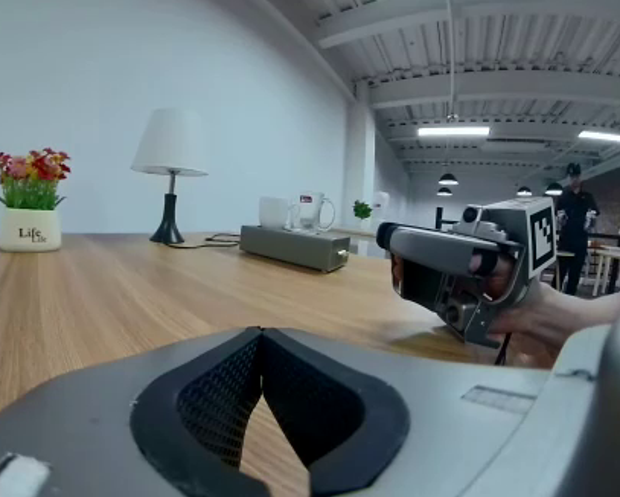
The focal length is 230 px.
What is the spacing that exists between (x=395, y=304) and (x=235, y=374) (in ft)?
0.969

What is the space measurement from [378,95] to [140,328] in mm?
4065

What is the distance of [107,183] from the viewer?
78.2 centimetres

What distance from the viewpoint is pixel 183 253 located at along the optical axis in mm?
450

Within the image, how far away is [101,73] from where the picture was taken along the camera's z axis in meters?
0.580

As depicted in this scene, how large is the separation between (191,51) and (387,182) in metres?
4.134

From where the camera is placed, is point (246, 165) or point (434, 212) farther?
point (434, 212)

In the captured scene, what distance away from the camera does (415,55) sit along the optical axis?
2383 millimetres

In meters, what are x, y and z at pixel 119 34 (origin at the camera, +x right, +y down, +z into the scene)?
(-0.884, -1.052, 0.564)

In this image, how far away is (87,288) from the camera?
0.196m

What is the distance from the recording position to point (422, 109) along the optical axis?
3590mm

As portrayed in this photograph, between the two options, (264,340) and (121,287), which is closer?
(264,340)

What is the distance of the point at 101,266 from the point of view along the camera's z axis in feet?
0.885

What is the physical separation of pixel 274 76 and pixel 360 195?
6.528 feet

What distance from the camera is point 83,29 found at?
0.409 meters

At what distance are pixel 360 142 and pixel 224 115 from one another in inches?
91.06

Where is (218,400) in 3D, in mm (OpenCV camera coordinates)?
(-29, 56, 73)

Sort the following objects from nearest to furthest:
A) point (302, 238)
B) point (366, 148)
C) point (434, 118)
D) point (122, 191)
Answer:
point (302, 238), point (122, 191), point (366, 148), point (434, 118)

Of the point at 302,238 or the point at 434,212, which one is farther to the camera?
the point at 434,212

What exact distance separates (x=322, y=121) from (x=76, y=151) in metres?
2.410

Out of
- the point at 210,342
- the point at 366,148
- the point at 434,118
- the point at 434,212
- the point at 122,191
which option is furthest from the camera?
the point at 434,212

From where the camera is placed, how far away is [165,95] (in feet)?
2.951

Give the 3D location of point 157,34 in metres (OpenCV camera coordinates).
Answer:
(-0.770, -1.167, 0.726)
